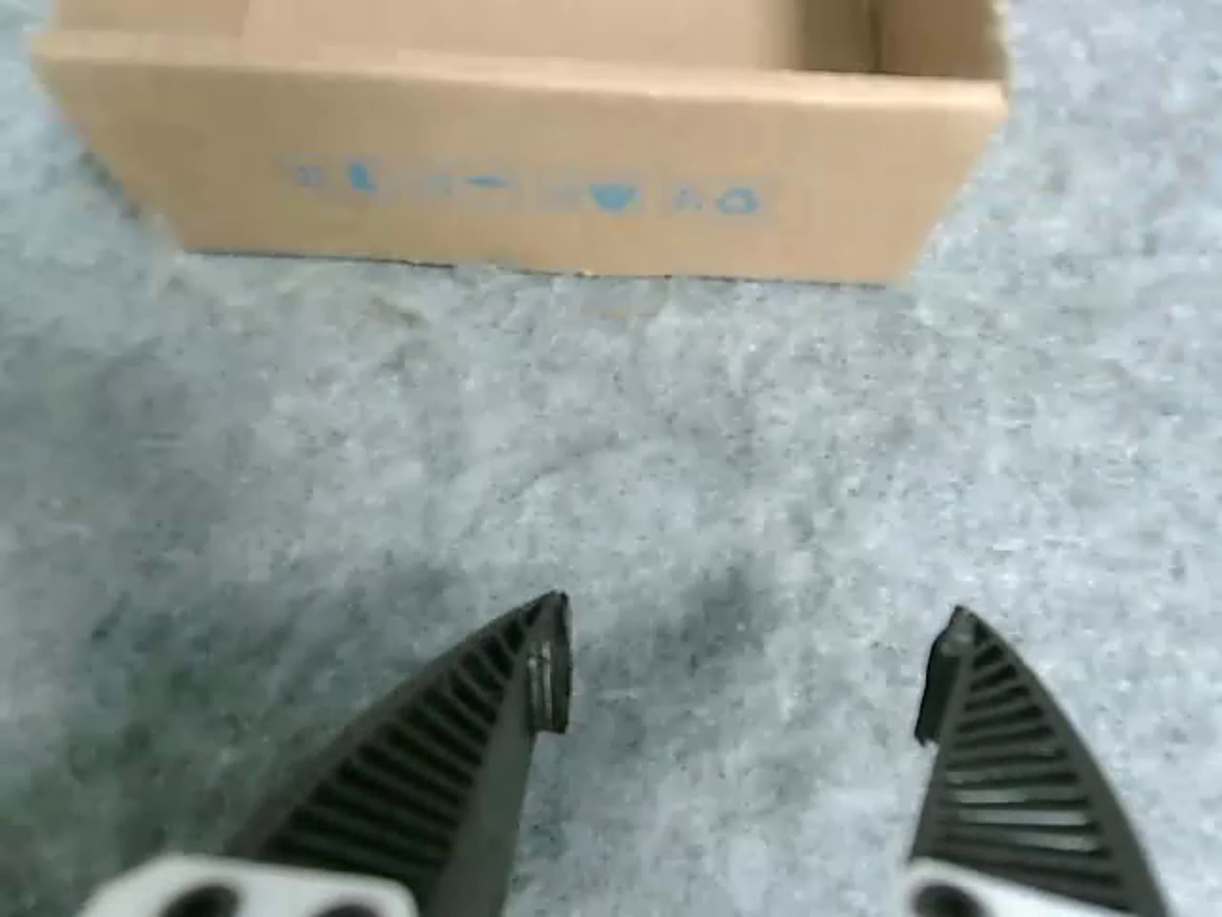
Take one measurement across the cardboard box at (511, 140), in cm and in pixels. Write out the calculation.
Actual size ≈ 14.6 cm
Endpoints: (86, 140), (986, 140)
Size in pixels = 986 - 86 = 900 px
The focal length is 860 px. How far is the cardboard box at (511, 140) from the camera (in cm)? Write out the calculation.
Depth = focal length · actual size / size in pixels = 860 · 14.6 / 900 = 14.0 cm
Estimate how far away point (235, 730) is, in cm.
14.3
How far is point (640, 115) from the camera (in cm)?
13.3
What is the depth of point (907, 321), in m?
0.173
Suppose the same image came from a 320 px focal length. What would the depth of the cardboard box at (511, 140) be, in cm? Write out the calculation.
Depth = focal length · actual size / size in pixels = 320 · 14.6 / 900 = 5.2 cm
